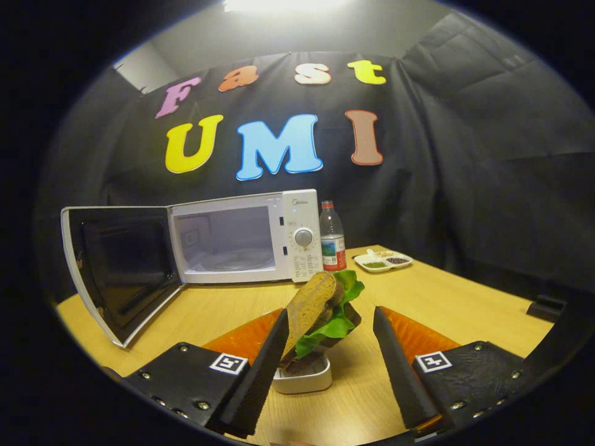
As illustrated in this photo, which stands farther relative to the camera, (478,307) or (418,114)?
(418,114)

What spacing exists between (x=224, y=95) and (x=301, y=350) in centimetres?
113.8

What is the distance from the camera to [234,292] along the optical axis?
1.459 ft

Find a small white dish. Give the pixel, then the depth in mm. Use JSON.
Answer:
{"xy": [305, 379], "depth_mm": 135}

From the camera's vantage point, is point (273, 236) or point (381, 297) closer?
point (381, 297)

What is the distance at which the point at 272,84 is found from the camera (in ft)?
2.532

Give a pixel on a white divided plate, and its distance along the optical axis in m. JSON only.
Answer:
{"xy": [381, 265], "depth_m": 0.491}

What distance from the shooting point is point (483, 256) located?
1.510 feet

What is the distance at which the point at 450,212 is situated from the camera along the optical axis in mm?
619

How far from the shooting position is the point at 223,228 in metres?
0.589

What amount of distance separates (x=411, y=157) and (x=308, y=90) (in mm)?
591

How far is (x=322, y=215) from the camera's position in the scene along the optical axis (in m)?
0.469

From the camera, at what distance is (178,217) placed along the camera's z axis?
18.61 inches

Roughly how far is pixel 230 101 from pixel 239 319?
3.284 feet

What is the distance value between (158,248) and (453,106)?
1.112 m

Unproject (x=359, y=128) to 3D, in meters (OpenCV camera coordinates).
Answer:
(0.242, -0.463, 0.745)

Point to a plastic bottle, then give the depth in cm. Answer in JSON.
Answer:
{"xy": [332, 238], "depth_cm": 46.0}

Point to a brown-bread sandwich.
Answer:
(311,303)

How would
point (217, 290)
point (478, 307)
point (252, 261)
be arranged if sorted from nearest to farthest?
1. point (478, 307)
2. point (217, 290)
3. point (252, 261)

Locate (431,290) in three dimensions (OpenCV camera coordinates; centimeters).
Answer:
(25.8, 15.3, 31.7)

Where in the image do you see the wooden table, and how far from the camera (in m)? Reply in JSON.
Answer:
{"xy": [463, 303], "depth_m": 0.233}

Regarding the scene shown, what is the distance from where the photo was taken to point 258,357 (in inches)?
2.99

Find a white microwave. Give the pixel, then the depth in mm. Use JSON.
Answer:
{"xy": [295, 238], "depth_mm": 439}
